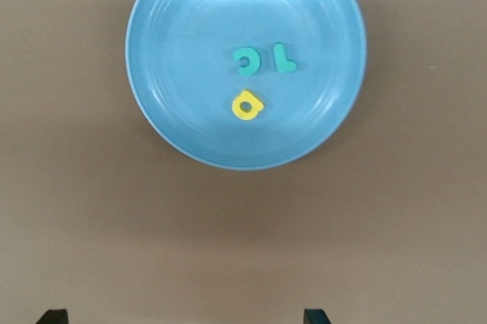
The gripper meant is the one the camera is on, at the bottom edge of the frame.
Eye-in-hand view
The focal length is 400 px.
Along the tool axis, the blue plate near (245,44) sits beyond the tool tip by 19.2 centimeters.
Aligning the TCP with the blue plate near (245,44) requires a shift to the right.
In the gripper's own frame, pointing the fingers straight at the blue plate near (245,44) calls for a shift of 3.8 centimeters right and 15.2 centimeters up.
